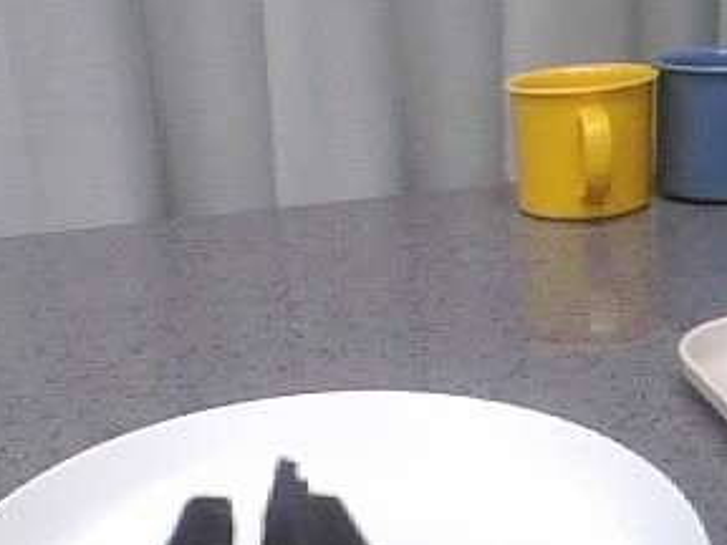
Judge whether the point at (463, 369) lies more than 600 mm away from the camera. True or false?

false

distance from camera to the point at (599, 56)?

about 722 mm

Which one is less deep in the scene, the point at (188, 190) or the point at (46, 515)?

the point at (46, 515)

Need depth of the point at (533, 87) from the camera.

about 667 mm

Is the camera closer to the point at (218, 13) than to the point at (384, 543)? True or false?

false

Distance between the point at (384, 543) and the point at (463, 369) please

about 130 mm

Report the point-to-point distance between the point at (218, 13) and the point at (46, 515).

about 418 mm

